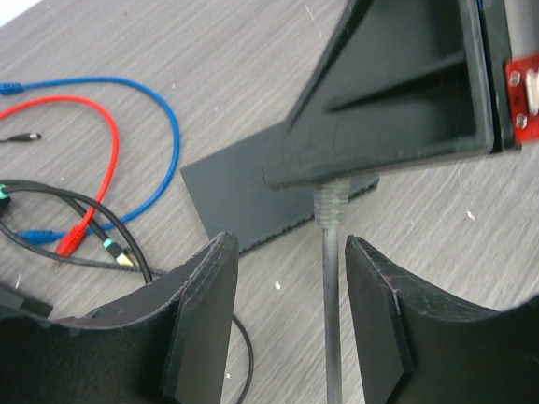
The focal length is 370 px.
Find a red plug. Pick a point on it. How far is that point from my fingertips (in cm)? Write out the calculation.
Where the fingertips would meet: at (291, 246), depth ≈ 14.9 cm
Red plug: at (71, 240), depth ≈ 33.0 cm
Forward = object depth - fingertip depth = 33.0 - 14.9 = 18.1 cm
Right of the fingertips ≈ -20.4 cm
Down from the fingertips ≈ 1.8 cm
Total distance = √(forward² + right² + down²) = √(18.1² + (-20.4)² + 1.8²) = 27.3 cm
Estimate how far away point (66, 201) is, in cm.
35.0
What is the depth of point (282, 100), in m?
0.399
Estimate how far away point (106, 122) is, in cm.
40.2
